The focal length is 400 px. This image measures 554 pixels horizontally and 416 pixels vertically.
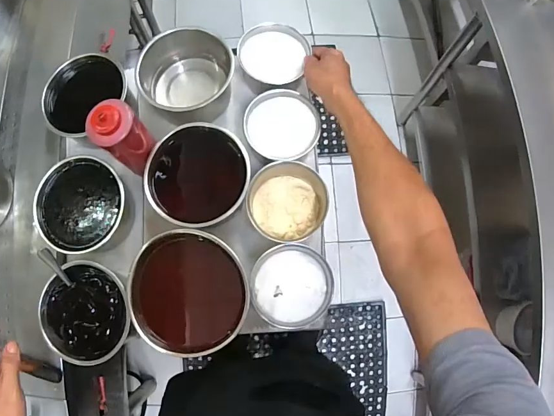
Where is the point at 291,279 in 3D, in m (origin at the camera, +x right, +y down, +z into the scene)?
(0.023, 0.107, 0.585)

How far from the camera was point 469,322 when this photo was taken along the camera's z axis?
298 mm

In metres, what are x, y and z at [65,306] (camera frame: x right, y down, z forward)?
(-0.320, 0.146, 0.527)

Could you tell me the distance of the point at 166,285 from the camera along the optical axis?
1.27m

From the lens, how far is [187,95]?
2.176 feet

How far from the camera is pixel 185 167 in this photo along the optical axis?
1.50m

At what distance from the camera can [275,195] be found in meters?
0.65

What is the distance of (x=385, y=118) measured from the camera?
59.86 inches

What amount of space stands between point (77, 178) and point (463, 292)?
55.1 cm

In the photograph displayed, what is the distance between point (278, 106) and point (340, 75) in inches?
11.78

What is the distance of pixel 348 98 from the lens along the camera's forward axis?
52.3 centimetres

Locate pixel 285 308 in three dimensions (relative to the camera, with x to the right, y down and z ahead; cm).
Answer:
(1.4, 14.9, 57.7)

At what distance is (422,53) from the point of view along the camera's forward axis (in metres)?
1.51

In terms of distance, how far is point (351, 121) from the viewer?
0.51m
